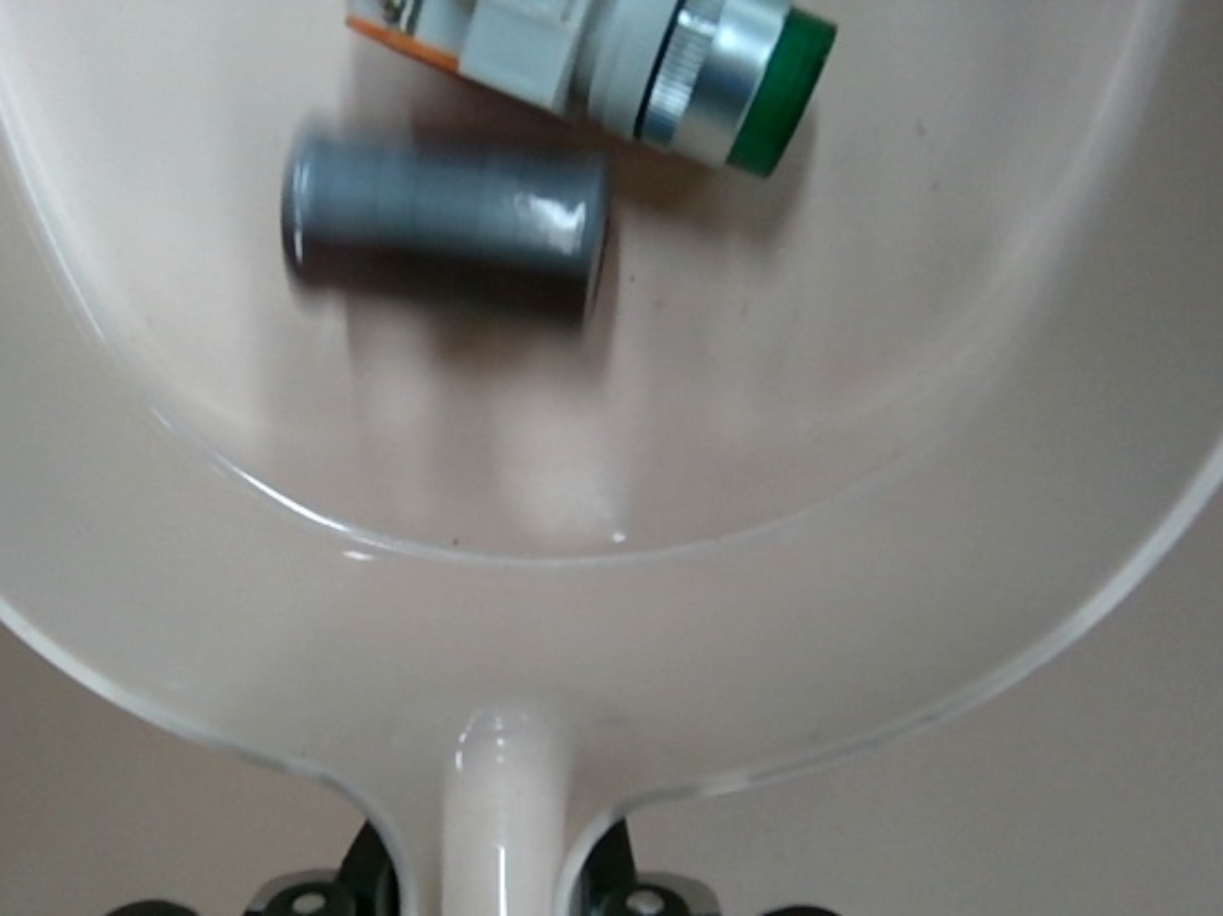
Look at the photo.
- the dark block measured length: 6.2 centimetres
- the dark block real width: 2.9 centimetres
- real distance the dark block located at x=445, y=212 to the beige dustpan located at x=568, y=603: 8.0 centimetres
